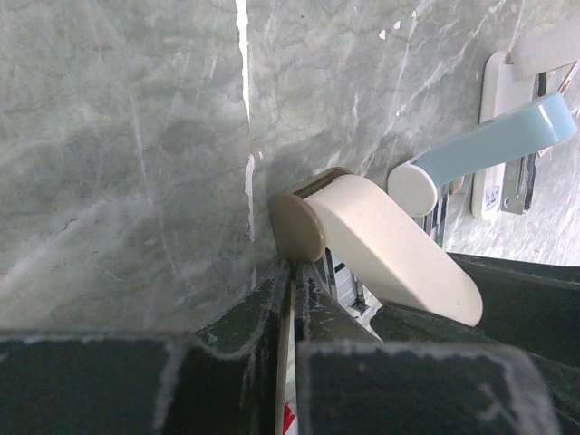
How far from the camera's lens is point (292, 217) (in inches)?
5.21

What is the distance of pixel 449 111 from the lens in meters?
0.211

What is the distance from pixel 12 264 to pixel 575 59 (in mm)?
247

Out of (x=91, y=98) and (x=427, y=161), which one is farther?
(x=427, y=161)

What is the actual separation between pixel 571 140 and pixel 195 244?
421 millimetres

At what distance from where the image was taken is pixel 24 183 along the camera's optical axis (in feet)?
0.305

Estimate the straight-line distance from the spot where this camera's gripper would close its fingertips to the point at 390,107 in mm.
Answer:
85

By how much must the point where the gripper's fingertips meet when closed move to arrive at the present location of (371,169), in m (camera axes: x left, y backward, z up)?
(-0.036, -0.028, 0.040)

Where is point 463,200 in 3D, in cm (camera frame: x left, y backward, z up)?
(-11.3, -24.8, 1.1)

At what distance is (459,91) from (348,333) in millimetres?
181

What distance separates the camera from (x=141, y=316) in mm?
120

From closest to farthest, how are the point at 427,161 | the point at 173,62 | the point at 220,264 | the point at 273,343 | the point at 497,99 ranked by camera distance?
the point at 273,343 < the point at 173,62 < the point at 220,264 < the point at 427,161 < the point at 497,99

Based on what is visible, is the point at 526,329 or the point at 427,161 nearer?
the point at 526,329

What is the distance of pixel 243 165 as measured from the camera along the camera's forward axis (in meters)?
0.131

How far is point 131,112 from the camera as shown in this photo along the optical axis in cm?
10.4

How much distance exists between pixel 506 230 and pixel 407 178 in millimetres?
190

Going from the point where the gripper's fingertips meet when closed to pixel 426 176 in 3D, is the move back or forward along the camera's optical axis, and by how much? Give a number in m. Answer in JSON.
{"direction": "forward", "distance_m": 0.019}

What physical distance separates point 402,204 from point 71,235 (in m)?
0.138

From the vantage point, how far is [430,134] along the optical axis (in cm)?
20.3

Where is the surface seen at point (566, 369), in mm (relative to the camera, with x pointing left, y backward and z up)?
(-62, -83, -34)

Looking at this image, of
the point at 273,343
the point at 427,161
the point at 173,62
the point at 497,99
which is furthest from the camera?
the point at 497,99

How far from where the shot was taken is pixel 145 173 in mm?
111

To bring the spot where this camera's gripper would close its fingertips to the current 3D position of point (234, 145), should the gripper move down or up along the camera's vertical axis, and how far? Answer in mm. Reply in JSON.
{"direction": "up", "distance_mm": 41}

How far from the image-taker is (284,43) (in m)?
0.130

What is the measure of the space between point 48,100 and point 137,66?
0.023m

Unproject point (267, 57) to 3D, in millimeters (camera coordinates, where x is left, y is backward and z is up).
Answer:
(7, -127, 52)

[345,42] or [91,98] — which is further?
[345,42]
